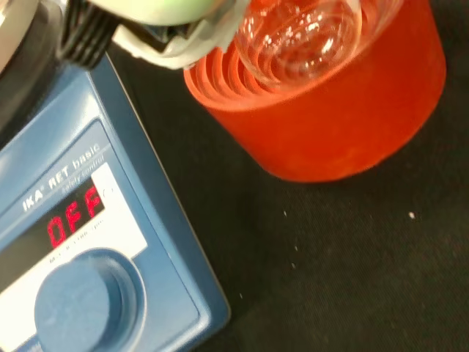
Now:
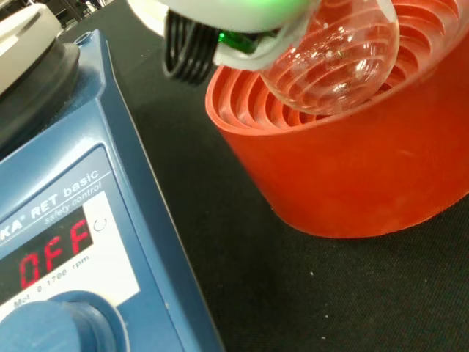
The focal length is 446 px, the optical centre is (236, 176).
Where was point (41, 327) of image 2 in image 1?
[76, 280]
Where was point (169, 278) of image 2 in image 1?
[169, 233]
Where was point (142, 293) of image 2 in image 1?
[149, 247]
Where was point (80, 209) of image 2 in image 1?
[90, 179]
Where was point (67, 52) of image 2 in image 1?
[50, 15]
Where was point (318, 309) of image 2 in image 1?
[289, 242]
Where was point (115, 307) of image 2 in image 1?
[130, 259]
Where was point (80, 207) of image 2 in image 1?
[89, 177]
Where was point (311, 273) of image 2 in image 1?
[284, 212]
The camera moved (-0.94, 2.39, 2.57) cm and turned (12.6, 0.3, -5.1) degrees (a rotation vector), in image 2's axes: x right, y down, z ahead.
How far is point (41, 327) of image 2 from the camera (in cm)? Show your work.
In image 1: (76, 280)
Lens distortion: small
With the camera's turn undone = (76, 280) rotated by (-12.6, -0.3, 5.1) degrees = (47, 374)
Shift in y = 374 - 327 = 47 px
Pixels from centre = 374 - 176 = 198 px
Depth = (focal length * move down - pixels from centre * move ahead) / shift = (446 * 2.39 - 198 * 2.57) / 47 = (1065.94 - 508.86) / 47 = 557.08 / 47 = 11.9 cm
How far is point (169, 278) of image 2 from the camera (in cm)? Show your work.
In image 1: (169, 233)
Lens distortion: small
With the camera's turn undone = (169, 233) rotated by (-12.6, -0.3, 5.1) degrees = (153, 330)
Shift in y = 330 - 278 = 52 px
Pixels from centre = 330 - 176 = 154 px
Depth = (focal length * move down - pixels from centre * move ahead) / shift = (446 * 2.39 - 154 * 2.57) / 52 = (1065.94 - 395.78) / 52 = 670.16 / 52 = 12.9 cm
